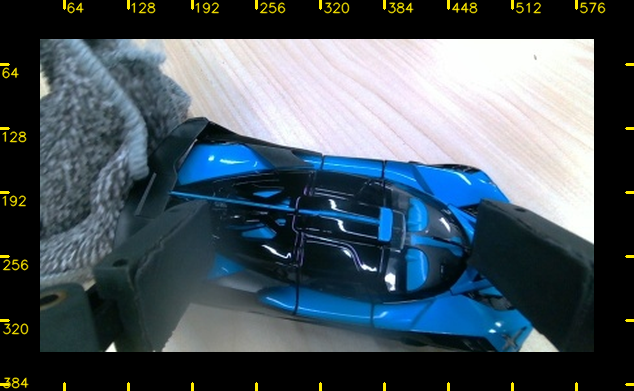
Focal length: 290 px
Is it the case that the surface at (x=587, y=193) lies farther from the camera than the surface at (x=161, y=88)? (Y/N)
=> Y
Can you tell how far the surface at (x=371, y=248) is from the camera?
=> 8.9cm
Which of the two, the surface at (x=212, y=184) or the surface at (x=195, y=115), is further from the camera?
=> the surface at (x=195, y=115)
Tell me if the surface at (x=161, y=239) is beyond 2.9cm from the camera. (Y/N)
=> Y
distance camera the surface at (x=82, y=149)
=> 9.9cm
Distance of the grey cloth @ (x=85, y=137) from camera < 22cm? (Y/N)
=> Y
